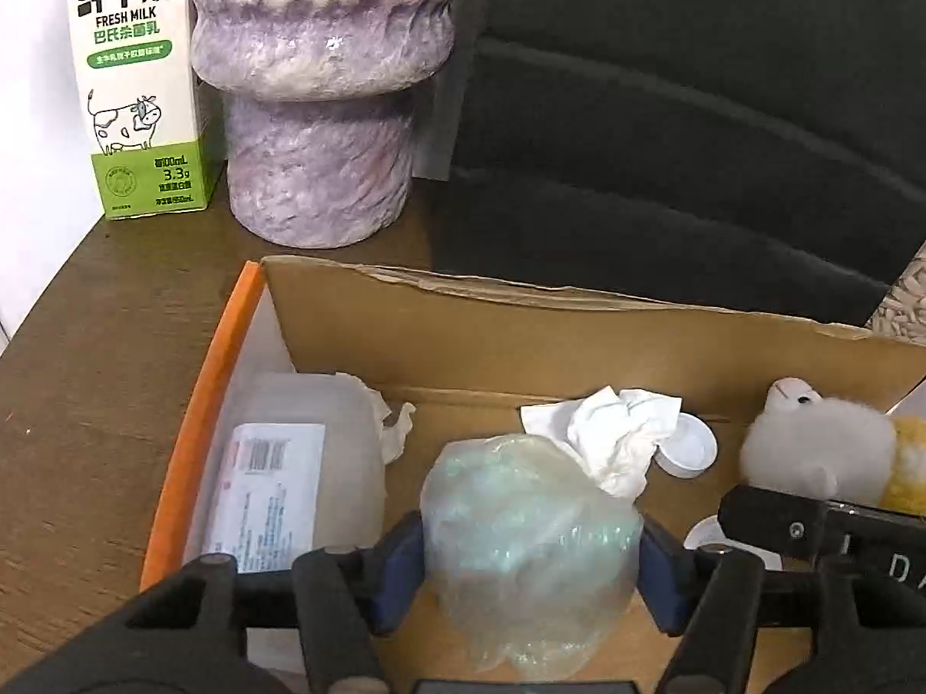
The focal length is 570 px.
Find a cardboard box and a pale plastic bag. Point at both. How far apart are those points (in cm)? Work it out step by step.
Cardboard box: pixel (467, 349), depth ≈ 21.2 cm
Pale plastic bag: pixel (531, 553), depth ≈ 12.4 cm
Offset across the image ≈ 5.6 cm
Depth offset = 21.2 - 12.4 = 8.8 cm
Straight-line distance = √(offset across the image² + depth offset²) = √(5.6² + 8.8²) = 10.4 cm
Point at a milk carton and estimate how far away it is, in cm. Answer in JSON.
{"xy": [126, 96], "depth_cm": 21.8}
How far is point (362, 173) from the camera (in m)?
0.27
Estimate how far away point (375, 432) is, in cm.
15.5
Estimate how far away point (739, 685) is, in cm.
6.0
